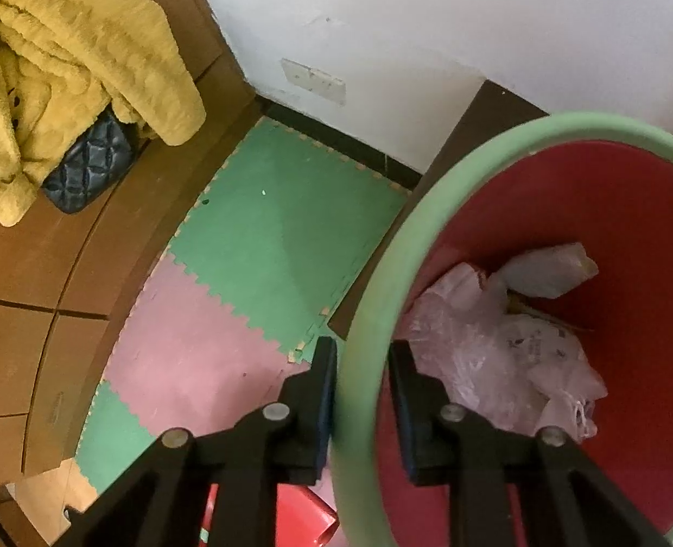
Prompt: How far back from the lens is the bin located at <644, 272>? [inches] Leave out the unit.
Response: 6.6

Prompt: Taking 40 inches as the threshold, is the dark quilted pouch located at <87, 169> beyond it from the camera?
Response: No.

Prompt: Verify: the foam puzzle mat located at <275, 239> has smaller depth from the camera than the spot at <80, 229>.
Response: No.

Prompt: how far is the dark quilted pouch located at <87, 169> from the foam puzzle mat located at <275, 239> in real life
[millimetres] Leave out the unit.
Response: 566

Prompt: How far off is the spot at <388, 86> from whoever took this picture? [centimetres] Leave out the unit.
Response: 54.2

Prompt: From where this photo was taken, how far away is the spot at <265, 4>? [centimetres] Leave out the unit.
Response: 47.0

